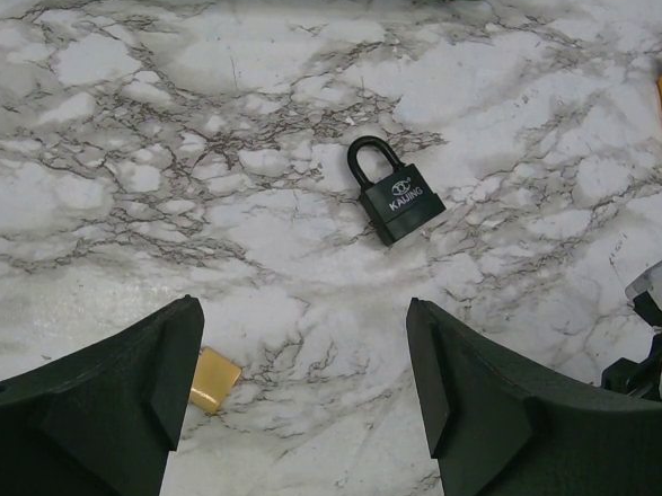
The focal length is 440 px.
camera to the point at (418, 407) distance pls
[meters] approximately 0.352 m
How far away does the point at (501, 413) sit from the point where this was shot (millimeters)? approximately 74 mm
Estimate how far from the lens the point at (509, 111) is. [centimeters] approximately 42.5 cm
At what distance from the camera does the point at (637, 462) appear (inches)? approximately 1.9 in
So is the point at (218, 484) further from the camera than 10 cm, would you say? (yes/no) yes
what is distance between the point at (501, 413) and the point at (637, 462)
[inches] approximately 1.1 in
